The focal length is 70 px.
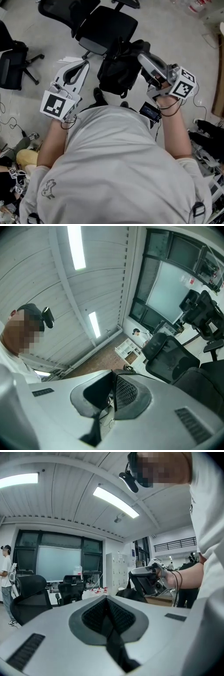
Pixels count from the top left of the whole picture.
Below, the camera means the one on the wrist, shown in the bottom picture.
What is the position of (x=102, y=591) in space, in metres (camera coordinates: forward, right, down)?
(2.140, -0.292, 0.919)

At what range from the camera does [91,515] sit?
1.744 meters

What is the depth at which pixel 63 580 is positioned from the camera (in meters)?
0.941

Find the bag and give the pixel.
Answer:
(126, 593)

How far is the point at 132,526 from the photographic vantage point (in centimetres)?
244.9

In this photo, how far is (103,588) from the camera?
2413mm

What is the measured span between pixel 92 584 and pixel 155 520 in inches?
139.57

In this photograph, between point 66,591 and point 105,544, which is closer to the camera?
point 66,591

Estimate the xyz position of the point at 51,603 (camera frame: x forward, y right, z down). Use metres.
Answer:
(1.377, -1.824, 1.245)

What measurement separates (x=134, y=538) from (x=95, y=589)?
2.911m

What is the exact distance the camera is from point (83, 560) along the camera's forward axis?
8.288 feet

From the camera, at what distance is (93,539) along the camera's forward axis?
9.421 ft

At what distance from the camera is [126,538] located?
3.507 metres

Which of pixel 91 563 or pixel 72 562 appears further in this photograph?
pixel 91 563

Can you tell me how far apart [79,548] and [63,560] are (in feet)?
2.802

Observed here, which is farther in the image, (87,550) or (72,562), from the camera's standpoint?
(87,550)

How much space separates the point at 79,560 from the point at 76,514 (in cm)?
168.5

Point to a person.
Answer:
(6, 569)

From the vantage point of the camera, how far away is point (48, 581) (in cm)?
164.5
